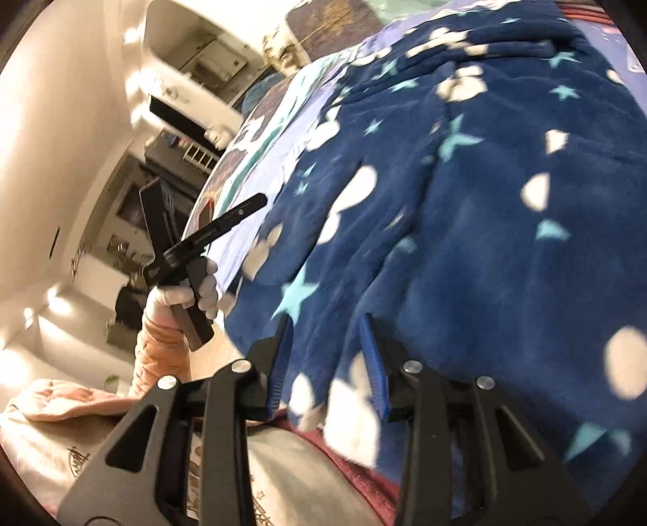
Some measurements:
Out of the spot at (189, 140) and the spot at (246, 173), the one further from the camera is the spot at (189, 140).
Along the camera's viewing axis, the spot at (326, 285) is 17.9 cm out.
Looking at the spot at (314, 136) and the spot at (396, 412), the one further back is the spot at (314, 136).
